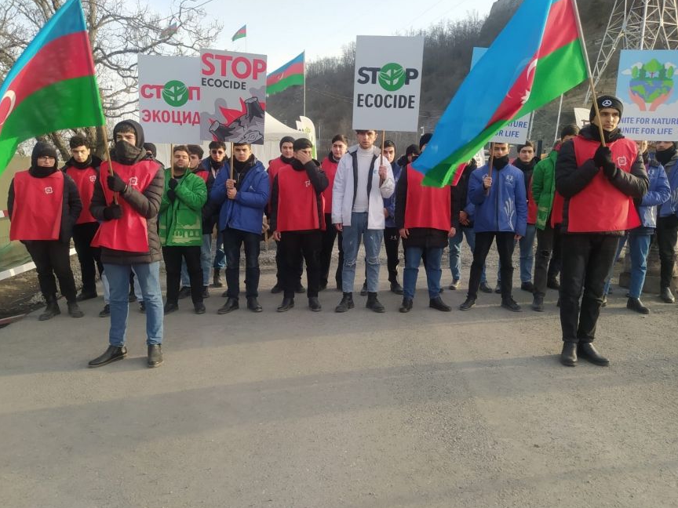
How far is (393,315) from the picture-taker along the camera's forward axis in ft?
19.9

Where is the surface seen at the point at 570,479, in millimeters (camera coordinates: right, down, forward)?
(1319, 1288, 2867)

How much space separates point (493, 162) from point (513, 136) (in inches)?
57.5

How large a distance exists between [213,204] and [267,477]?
4.30 m

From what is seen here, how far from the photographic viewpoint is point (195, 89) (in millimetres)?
6589

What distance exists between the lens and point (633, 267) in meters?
6.29

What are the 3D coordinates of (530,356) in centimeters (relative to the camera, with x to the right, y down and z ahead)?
(182, 97, 475)

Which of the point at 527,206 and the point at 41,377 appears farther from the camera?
the point at 527,206

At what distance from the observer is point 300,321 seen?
5.86 m

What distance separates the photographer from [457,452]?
3139 millimetres

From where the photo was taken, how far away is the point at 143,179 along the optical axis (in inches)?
176

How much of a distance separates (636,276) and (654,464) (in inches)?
150

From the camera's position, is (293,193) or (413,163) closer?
(413,163)

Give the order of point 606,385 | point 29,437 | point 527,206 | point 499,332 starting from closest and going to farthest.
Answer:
point 29,437, point 606,385, point 499,332, point 527,206

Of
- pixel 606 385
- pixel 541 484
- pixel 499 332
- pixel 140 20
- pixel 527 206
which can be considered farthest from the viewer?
pixel 140 20

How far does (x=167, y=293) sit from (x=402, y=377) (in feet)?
11.1

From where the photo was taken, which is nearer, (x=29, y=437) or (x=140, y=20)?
(x=29, y=437)

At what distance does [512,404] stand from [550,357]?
115 cm

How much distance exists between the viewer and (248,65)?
6148mm

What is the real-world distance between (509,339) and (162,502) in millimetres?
3748

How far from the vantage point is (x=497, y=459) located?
121 inches

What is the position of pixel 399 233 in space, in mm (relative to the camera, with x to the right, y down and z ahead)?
(791, -271, 6508)

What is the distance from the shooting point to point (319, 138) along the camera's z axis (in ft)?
192
